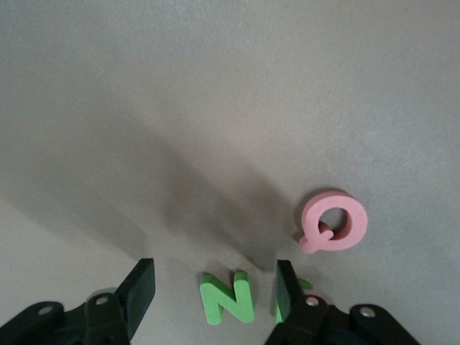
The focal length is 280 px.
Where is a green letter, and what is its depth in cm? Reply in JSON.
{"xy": [218, 296], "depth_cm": 16.4}
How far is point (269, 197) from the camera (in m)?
0.15
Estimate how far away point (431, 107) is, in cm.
13.0
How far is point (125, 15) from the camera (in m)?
0.13
